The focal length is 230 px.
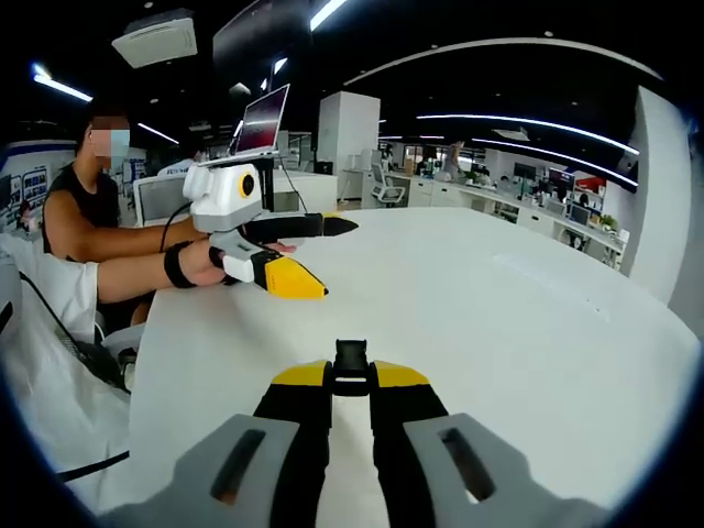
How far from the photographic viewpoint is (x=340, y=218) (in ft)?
0.959

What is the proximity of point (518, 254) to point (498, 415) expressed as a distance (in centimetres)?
44.4

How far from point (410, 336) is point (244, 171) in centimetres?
23.6

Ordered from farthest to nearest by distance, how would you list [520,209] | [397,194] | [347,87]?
[347,87] → [397,194] → [520,209]

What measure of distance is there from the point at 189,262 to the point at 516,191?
395.0cm

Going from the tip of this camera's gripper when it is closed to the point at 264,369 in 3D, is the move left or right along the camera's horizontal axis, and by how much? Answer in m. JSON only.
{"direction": "left", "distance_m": 0.079}

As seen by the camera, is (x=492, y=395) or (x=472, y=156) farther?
(x=472, y=156)

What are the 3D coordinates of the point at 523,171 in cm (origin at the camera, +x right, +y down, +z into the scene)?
(297.0, -159.7, 295.4)

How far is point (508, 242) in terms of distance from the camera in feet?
1.690

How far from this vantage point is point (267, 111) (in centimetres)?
63.6

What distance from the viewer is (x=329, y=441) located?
11.1 cm

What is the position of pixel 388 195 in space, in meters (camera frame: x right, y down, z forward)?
(0.536, -0.965, 3.155)

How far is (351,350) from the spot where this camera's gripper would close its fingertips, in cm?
1.4

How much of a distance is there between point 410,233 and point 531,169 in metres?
4.036

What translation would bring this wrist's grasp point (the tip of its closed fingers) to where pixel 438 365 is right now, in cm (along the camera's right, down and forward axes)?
(6.2, 3.0, 4.4)

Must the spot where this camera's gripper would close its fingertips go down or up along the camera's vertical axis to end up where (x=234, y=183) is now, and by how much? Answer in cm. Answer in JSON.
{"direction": "up", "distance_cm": 13.5}

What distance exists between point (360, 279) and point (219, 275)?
0.177 metres

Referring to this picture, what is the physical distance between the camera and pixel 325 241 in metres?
0.430

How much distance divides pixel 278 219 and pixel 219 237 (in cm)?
8.2

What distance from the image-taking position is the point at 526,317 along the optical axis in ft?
0.741

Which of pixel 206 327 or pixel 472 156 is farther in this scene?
pixel 472 156

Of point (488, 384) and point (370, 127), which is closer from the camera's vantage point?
point (488, 384)

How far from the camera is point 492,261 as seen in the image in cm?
38.6

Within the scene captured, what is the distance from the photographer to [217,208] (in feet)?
0.643

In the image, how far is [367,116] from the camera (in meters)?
4.192

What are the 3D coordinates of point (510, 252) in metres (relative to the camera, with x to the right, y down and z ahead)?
(0.369, -0.026, 0.443)

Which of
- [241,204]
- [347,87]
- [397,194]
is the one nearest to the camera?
[241,204]
